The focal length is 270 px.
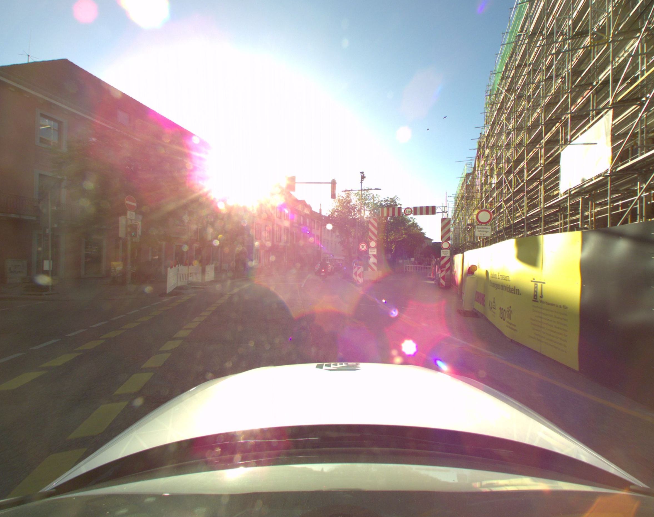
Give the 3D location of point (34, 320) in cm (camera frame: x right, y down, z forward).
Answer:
(-718, 151, 683)

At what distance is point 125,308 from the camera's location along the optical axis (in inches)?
324

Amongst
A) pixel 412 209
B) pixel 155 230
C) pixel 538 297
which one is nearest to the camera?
pixel 538 297

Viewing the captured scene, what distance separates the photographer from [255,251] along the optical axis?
1528 inches

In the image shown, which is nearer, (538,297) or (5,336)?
(538,297)

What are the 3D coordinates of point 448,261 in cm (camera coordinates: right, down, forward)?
(834, 18, 1828)

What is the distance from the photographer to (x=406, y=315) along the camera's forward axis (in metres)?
7.29

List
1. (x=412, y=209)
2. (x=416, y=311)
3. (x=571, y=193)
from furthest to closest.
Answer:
(x=412, y=209) > (x=571, y=193) > (x=416, y=311)

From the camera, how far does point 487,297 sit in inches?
288

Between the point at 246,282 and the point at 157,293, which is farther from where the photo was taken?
the point at 246,282

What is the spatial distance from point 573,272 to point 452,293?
970cm

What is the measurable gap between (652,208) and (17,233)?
30.7m

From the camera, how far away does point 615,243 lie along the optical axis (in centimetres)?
321

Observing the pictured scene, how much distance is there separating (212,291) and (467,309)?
10.1 meters

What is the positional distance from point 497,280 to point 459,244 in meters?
36.6

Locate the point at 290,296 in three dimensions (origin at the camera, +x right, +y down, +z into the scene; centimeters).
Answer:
(-145, 151, 1079)

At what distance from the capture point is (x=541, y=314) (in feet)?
14.5

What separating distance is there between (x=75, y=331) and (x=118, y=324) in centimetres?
75

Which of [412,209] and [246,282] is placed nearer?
[246,282]

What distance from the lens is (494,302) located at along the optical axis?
6406mm

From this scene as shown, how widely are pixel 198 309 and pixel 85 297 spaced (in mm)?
6264

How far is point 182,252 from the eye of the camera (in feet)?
88.4

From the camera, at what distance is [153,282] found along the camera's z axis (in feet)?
53.3
